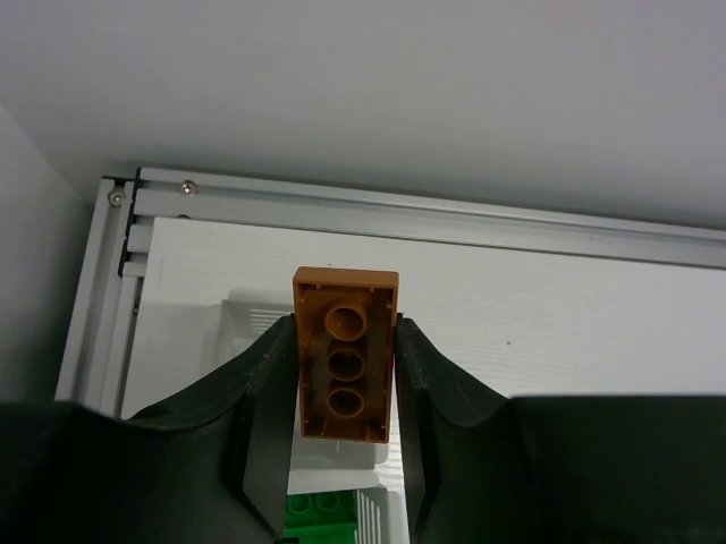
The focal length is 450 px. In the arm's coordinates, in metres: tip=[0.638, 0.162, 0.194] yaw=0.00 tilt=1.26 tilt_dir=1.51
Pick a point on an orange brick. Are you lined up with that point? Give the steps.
Orange brick: at (344, 367)
Spot straight below the gripper: (347, 327)
Error right in the picture ≈ -0.001 m
Error up in the picture ≈ -0.013 m
Picture right, in the arm's axes = (cos(yaw), sin(yaw)) = (cos(0.00), sin(0.00)) = (1.000, 0.000)
Picture up, in the arm's axes = (-sin(yaw), cos(yaw)) = (0.000, 1.000)
Move = error right · picture right + error up · picture up = -0.001 · (1.000, 0.000) + (-0.013) · (0.000, 1.000) = (-0.001, -0.013) m
Target = tip + move = (0.638, 0.162) + (-0.001, -0.013) = (0.637, 0.149) m
Distance to move = √((-0.001)² + (-0.013)²) = 0.013 m
Lined up (within 0.02 m)? 0.013 < 0.02, so yes
